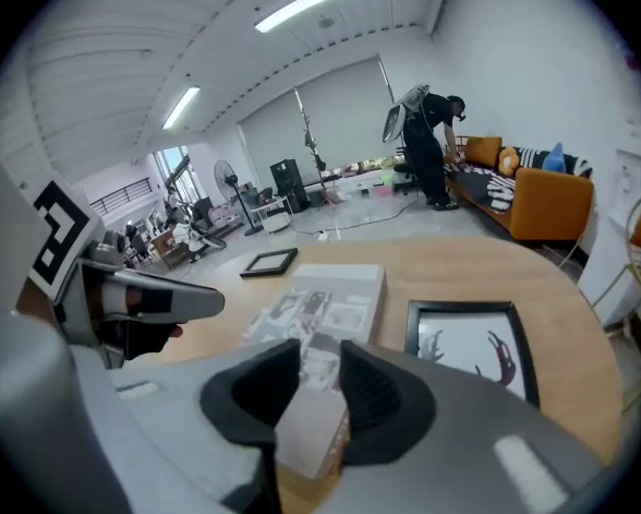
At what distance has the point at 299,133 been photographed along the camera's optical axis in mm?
3207

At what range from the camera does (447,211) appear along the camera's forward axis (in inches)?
61.43

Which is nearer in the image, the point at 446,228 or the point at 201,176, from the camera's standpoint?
the point at 446,228

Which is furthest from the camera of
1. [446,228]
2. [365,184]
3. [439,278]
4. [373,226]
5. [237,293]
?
[365,184]

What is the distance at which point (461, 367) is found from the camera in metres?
0.12

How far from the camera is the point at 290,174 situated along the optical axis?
122.20 inches

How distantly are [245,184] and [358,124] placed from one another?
3059mm

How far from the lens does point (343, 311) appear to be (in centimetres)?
21.3

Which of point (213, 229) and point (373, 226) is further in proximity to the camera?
point (213, 229)

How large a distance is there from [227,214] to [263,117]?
2.66 meters

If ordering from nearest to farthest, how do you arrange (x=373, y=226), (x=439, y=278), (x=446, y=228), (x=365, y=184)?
1. (x=439, y=278)
2. (x=446, y=228)
3. (x=373, y=226)
4. (x=365, y=184)

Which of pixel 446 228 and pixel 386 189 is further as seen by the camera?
pixel 386 189

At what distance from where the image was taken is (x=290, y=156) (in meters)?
3.59

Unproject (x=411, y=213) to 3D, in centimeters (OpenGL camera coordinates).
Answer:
(106.5, 51.7, -177.0)

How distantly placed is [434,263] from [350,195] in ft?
10.50

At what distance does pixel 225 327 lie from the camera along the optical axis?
299mm

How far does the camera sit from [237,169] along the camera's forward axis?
4.11 metres

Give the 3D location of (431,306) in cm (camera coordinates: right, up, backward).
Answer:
(14.7, -6.5, -19.0)

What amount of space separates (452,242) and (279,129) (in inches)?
171.38

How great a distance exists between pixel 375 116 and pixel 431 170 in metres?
2.06

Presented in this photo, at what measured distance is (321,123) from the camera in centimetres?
295.1

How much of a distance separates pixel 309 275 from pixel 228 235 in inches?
168.66

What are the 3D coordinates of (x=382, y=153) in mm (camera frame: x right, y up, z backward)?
(1228, 2090, -2917)
